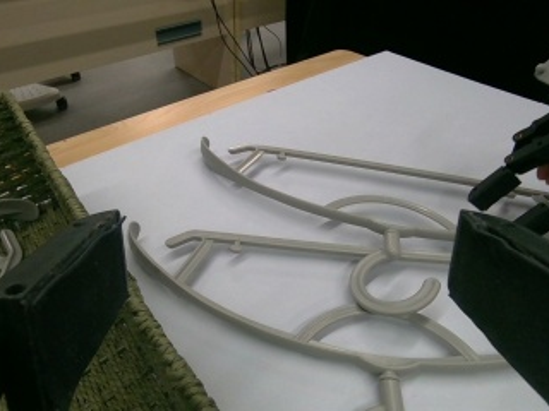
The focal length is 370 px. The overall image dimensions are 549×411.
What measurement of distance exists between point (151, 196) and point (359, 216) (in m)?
0.205

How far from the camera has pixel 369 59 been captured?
674 millimetres

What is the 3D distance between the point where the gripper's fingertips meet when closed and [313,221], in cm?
24.5

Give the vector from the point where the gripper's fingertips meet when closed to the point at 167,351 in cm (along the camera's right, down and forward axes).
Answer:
(-4.0, 4.5, 1.7)

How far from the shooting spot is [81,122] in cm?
163.8

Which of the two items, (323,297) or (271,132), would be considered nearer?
(323,297)

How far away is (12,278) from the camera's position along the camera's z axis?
0.205 ft

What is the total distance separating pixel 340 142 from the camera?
1.517 ft

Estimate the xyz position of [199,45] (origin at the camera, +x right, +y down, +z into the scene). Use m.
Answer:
(-0.387, -0.828, 1.893)

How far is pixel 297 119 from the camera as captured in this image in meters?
0.506

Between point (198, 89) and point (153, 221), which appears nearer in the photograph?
point (153, 221)

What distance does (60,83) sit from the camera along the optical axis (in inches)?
76.48

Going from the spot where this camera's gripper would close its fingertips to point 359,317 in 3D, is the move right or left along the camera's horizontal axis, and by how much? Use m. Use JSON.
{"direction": "right", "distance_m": 0.061}

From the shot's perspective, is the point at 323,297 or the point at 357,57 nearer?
the point at 323,297

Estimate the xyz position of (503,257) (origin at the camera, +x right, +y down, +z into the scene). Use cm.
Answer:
(4.7, 1.1, 8.0)

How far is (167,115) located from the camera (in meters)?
0.535

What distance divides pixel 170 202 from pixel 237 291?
12.7cm

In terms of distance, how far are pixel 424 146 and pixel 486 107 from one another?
15.8 cm

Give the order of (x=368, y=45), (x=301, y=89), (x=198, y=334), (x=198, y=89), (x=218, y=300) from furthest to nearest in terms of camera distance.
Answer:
1. (x=198, y=89)
2. (x=368, y=45)
3. (x=301, y=89)
4. (x=218, y=300)
5. (x=198, y=334)

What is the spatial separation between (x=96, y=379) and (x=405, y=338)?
8.30 inches

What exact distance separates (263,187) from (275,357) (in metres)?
0.165

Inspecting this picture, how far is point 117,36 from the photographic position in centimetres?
138.0

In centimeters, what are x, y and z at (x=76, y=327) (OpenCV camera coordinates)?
(-3.9, 2.4, 7.0)

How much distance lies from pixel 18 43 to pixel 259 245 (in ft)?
4.286

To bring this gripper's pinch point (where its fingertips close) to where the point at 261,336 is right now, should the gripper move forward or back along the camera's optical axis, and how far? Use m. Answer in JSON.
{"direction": "forward", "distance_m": 0.147}

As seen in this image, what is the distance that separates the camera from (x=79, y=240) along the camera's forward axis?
77 millimetres

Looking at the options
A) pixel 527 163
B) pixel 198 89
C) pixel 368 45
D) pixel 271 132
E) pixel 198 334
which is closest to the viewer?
pixel 198 334
